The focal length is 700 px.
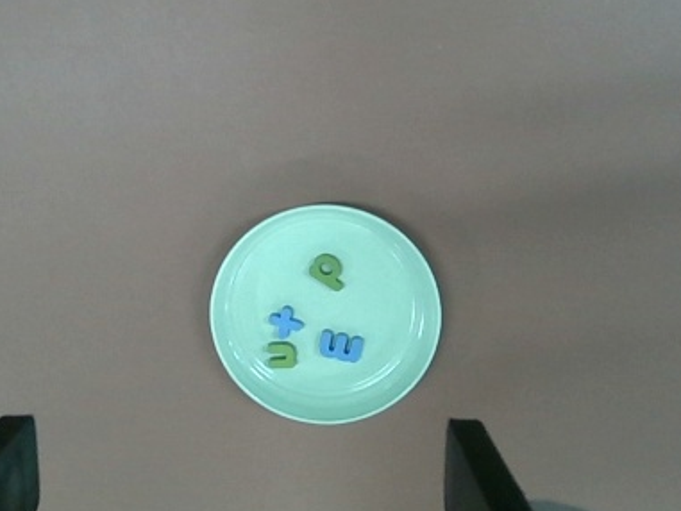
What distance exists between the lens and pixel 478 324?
0.637m

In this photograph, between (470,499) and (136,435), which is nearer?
(470,499)

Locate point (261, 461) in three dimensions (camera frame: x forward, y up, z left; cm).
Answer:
(67.2, -19.5, 7.6)

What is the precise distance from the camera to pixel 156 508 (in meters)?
0.684

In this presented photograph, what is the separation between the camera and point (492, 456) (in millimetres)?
138

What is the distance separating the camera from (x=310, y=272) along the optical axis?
2.031 feet

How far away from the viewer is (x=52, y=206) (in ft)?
1.985

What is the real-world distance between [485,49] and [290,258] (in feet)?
0.798

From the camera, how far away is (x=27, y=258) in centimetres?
61.7

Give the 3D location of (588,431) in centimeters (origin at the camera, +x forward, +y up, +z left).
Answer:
(66.5, -15.9, -22.5)

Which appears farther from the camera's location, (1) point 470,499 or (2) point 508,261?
(2) point 508,261

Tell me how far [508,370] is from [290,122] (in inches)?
11.70

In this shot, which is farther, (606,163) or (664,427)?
(664,427)

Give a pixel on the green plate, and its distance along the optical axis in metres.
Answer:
(326, 315), 0.629 metres

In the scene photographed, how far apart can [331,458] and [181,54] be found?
39.6cm

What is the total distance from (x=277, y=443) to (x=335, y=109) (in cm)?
31.7

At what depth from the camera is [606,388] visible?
25.75 inches

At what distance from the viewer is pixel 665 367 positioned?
2.131 ft
